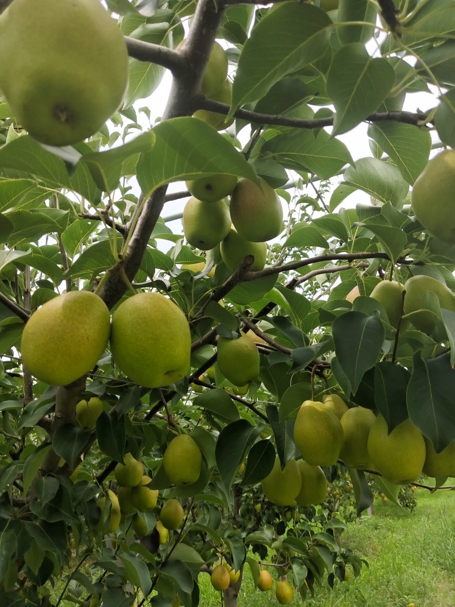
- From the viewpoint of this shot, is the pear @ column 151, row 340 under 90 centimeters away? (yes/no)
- Yes.
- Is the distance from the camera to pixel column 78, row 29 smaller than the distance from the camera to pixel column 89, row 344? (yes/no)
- Yes.
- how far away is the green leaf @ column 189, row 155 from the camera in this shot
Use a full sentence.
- The green leaf @ column 189, row 155 sits 50.4 centimeters from the camera.
